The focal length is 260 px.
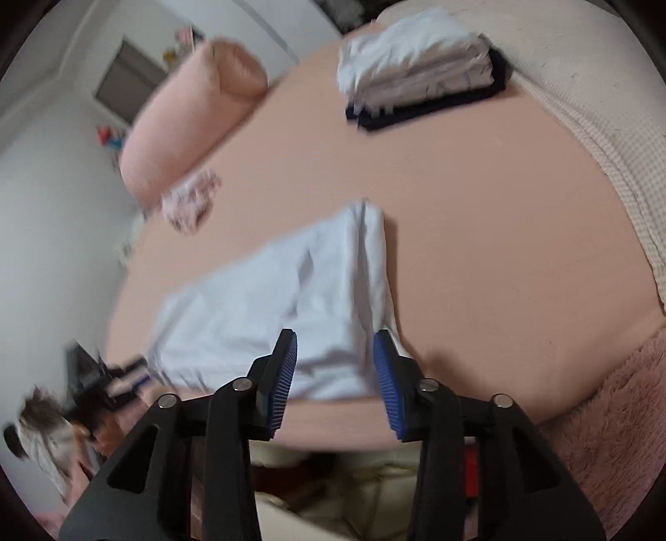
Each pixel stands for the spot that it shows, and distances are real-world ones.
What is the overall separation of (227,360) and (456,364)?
0.218 metres

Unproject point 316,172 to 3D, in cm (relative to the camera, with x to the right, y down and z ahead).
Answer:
(-1.9, -13.8, 33.7)

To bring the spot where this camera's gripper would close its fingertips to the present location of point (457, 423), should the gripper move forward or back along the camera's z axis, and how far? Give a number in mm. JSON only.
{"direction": "back", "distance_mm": 72}

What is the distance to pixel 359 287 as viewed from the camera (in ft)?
0.608

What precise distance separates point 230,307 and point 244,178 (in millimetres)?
333

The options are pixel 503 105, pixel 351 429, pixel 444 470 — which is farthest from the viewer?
pixel 503 105

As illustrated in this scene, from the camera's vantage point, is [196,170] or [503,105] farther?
[196,170]

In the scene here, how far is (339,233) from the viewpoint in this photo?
0.210 metres

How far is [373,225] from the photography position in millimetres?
202

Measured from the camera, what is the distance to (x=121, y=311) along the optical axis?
0.822 meters

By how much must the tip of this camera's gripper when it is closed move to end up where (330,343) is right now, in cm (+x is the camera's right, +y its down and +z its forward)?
(-0.2, 1.1, 3.7)

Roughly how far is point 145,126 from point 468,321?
1.240 m

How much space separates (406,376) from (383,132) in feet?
1.015

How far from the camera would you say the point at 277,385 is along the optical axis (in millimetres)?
83

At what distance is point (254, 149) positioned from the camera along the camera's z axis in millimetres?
559

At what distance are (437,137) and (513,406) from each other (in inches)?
10.65

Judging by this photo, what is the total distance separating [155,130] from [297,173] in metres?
0.872

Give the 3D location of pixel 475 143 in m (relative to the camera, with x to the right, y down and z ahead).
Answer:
(0.146, -0.130, 0.205)

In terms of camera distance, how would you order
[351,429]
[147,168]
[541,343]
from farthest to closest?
[147,168]
[351,429]
[541,343]

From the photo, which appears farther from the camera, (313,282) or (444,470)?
(313,282)

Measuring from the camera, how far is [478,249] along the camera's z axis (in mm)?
165

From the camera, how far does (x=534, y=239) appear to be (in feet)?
0.459

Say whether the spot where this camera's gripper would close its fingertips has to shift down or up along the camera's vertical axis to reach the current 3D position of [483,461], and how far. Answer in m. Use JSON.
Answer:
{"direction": "down", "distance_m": 0.020}

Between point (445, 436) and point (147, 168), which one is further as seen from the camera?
point (147, 168)

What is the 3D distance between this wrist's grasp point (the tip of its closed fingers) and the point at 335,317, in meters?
0.047

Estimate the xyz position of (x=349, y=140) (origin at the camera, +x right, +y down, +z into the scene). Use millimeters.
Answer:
(26, -188, 332)

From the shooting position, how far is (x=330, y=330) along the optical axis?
0.173m
